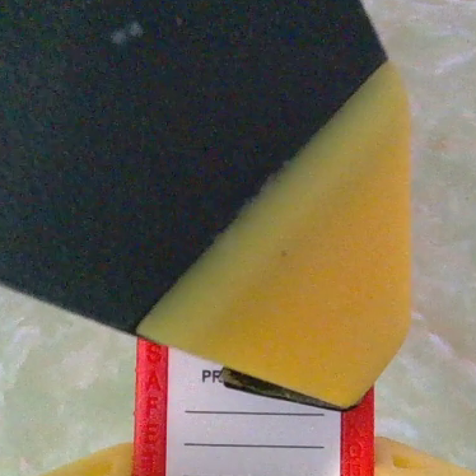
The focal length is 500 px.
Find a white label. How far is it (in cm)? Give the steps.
Location: (253, 461)
Endpoints: (166, 436), (341, 441)
Apparent size = sqrt((341 - 166)^2 + (441 - 436)^2) = 175 px
True size ≈ 2.7 cm
Depth = focal length * true size / apparent size = 500 * 2.7 / 175 = 7.7 cm
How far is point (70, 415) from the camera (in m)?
0.294
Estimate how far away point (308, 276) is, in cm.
5.2
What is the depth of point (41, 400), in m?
0.302
